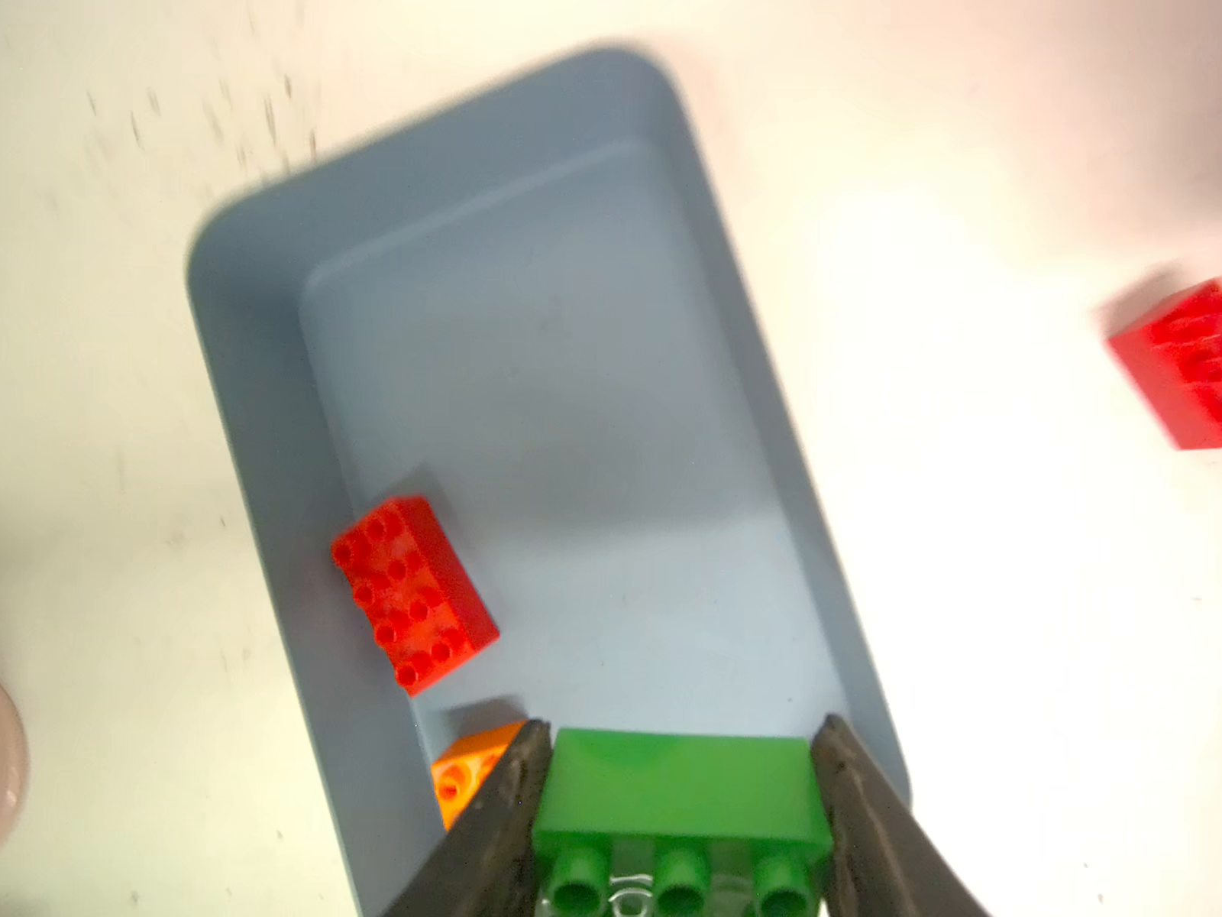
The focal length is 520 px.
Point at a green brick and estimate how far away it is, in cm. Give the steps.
Pixel: (687, 810)
Edges: (535, 823), (826, 823)
Size in the image = 826 - 535 = 291 px
Actual size: about 4.1 cm
Depth = focal length * actual size / size in the image = 520 * 4.1 / 291 = 7.3 cm
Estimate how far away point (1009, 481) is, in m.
0.199
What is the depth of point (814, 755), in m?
0.086
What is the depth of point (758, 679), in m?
0.202
